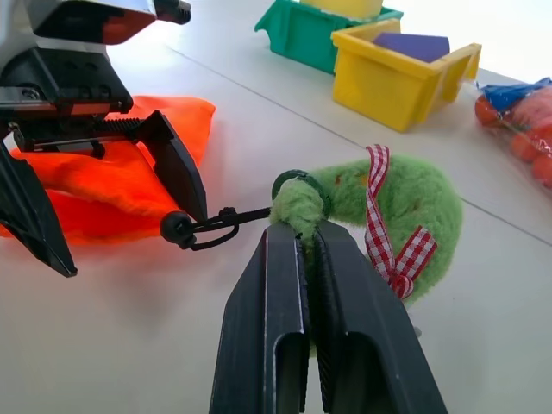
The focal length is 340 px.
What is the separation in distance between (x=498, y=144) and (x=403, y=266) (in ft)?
1.193

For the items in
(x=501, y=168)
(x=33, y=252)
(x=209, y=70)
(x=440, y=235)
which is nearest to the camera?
(x=440, y=235)

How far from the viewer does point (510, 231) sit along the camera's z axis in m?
0.264

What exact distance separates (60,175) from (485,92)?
42.4cm

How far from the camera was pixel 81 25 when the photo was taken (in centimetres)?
14.5

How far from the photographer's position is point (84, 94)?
157 mm

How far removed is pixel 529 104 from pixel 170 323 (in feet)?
1.308

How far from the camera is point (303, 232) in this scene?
88mm

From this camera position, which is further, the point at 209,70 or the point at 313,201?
the point at 209,70

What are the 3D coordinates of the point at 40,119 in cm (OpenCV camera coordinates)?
(-11.1, -4.2, 16.1)

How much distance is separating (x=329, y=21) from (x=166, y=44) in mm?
240

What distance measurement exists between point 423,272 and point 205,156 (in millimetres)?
237

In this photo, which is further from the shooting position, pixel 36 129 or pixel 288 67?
pixel 288 67

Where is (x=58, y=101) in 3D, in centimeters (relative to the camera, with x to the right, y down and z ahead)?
(-9.5, -4.7, 15.0)

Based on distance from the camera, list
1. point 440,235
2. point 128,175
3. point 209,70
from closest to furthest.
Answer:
point 440,235 → point 128,175 → point 209,70

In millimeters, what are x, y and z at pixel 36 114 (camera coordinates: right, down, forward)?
(-108, -42, 154)

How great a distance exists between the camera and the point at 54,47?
6.15 inches

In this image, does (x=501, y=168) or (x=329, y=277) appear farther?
(x=501, y=168)

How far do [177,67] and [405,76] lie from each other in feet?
0.922

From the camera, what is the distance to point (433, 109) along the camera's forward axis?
0.411 metres

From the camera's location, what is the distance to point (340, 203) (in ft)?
0.353

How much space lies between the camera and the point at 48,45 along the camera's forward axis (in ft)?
0.505

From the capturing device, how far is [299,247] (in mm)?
79
